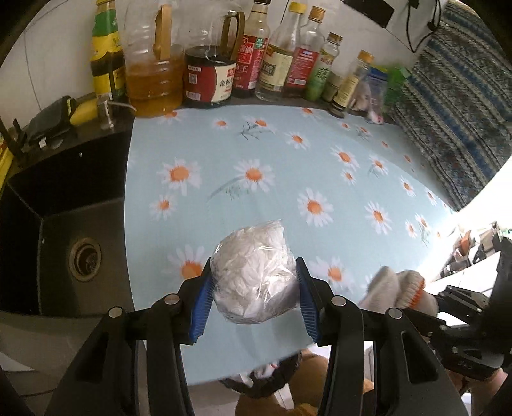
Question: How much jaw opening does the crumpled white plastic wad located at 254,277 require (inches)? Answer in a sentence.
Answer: The real width of the crumpled white plastic wad located at 254,277 is roughly 1.7 inches.

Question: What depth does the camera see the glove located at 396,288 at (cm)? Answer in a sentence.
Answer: The glove located at 396,288 lies at roughly 13.3 centimetres from the camera.

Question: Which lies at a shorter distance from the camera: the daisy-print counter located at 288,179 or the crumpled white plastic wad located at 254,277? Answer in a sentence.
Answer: The nearer to the camera, of the daisy-print counter located at 288,179 and the crumpled white plastic wad located at 254,277, is the crumpled white plastic wad.

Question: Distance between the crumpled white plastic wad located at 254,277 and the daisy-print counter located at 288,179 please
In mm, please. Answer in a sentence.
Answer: The Euclidean distance from the crumpled white plastic wad located at 254,277 to the daisy-print counter located at 288,179 measures 225 millimetres.

